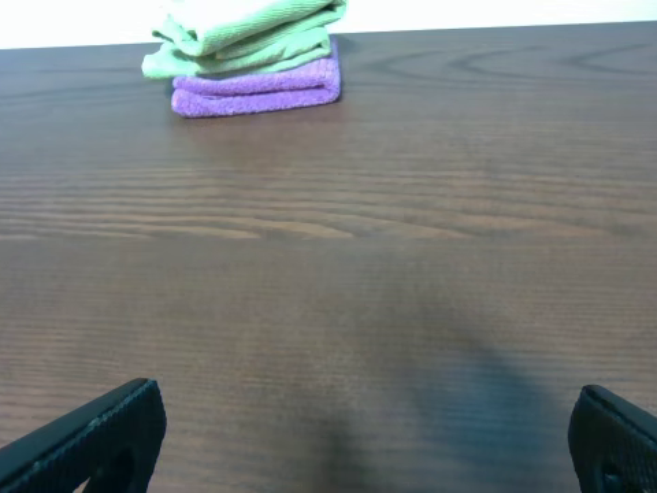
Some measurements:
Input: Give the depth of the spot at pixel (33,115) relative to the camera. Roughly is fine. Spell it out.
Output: eighteen inches
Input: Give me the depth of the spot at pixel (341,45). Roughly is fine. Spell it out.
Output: twenty inches
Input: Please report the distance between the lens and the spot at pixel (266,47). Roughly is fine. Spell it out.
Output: sixteen inches
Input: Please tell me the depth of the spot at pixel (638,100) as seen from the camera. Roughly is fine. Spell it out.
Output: fourteen inches
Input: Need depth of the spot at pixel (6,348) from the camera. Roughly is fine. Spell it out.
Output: ten inches
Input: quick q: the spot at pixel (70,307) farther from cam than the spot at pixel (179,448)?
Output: yes
